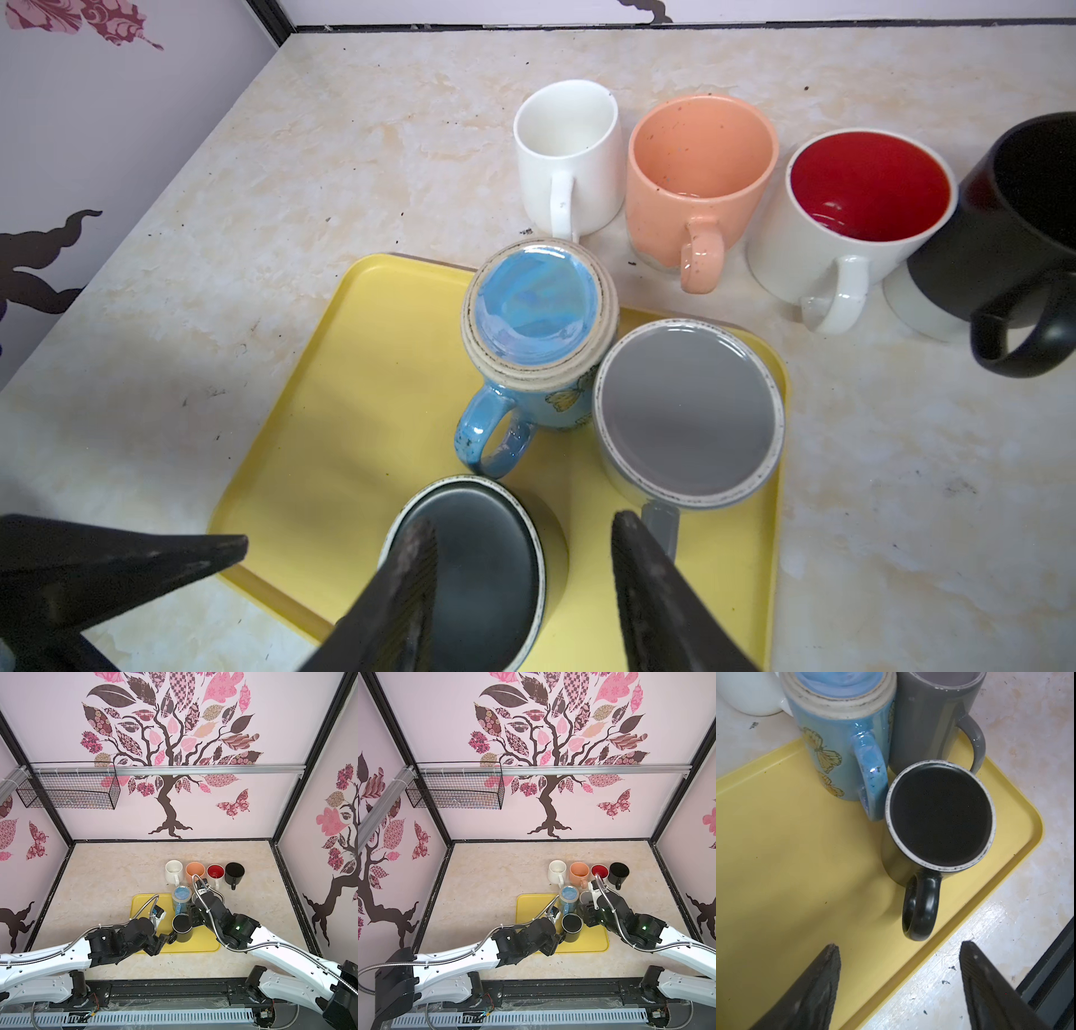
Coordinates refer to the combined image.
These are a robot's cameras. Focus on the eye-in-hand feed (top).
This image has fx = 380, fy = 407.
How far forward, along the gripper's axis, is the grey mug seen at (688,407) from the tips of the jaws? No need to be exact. Around 6 centimeters.
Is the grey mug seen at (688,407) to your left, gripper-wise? No.
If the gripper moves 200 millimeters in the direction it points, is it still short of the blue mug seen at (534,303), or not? No.
